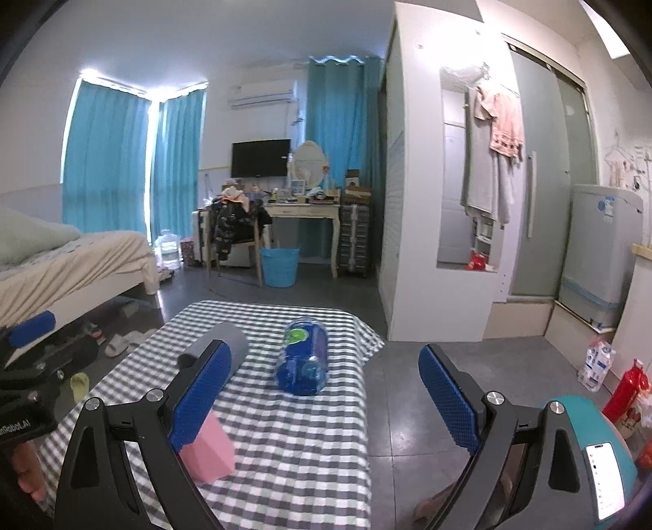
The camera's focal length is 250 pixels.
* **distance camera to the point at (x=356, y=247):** 238 centimetres
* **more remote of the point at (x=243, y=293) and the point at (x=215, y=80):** the point at (x=215, y=80)
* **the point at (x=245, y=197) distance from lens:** 176 centimetres
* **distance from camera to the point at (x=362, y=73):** 219 centimetres
